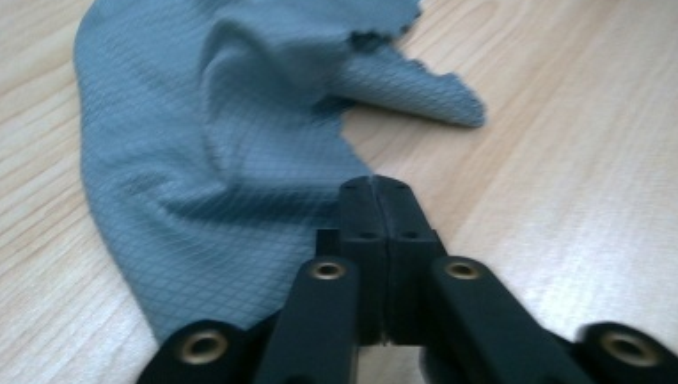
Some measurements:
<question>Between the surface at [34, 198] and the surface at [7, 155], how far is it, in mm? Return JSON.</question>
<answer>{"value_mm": 22}</answer>
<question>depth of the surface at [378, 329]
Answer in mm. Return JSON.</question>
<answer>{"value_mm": 80}</answer>
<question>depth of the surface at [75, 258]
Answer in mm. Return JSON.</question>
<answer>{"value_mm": 110}</answer>
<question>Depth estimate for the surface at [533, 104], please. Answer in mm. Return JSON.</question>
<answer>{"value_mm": 142}</answer>
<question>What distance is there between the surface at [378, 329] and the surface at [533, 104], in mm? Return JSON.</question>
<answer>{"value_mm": 108}</answer>
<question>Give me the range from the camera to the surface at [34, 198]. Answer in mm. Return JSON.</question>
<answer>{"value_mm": 120}</answer>
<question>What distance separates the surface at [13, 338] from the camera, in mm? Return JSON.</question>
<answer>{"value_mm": 100}</answer>
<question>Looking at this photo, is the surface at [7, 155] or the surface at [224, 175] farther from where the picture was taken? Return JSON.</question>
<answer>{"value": "surface at [7, 155]"}</answer>
